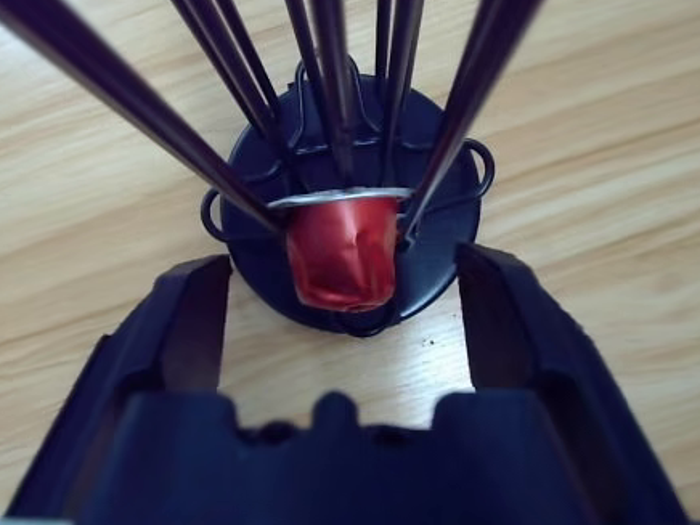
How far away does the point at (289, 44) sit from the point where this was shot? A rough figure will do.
It's 22 cm away.

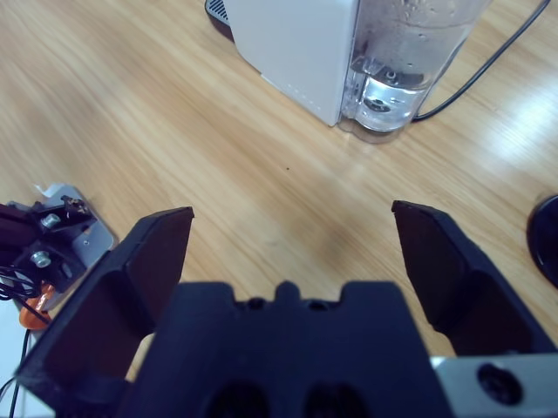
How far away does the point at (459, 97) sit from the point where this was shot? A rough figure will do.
It's 31 cm away.

